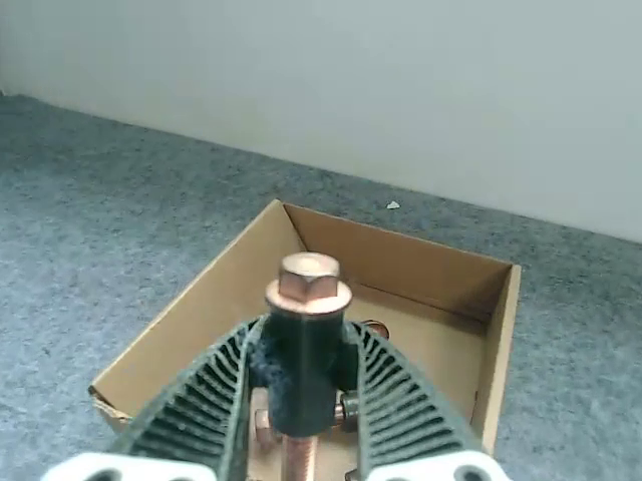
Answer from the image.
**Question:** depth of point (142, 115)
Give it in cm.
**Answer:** About 49.5 cm

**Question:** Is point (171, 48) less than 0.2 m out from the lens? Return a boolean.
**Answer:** False

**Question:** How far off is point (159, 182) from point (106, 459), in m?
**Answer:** About 0.370 m

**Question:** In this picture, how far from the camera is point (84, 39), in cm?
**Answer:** About 47.0 cm

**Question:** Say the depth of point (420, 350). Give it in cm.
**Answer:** About 25.8 cm

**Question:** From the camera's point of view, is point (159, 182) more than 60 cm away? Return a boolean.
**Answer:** False

